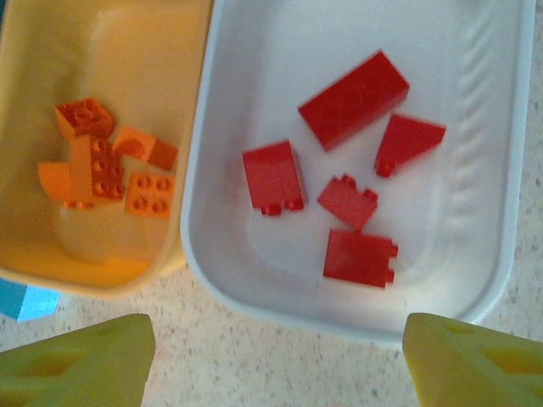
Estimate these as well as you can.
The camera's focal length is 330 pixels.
To pass between the orange brick near (x=149, y=194) and the red lego near (x=374, y=88) without going around either, which side of the orange brick near (x=149, y=194) should the fingers skim past, right or left?
Answer: right
If the column index for the red lego near (x=374, y=88) were accidentally copied from the orange brick near (x=149, y=194), would it be too large or too small, with columns numbered left to right?
Answer: too small
Trimming the image upward from its lower edge, which of the red lego near (x=374, y=88) or the orange brick near (x=149, y=194) is the first to be trimmed off?
Answer: the orange brick
If the image centre were the origin and the x-axis pointed right, would the white rounded plastic tray near (x=462, y=52)'s x value be positive or negative?
Answer: positive
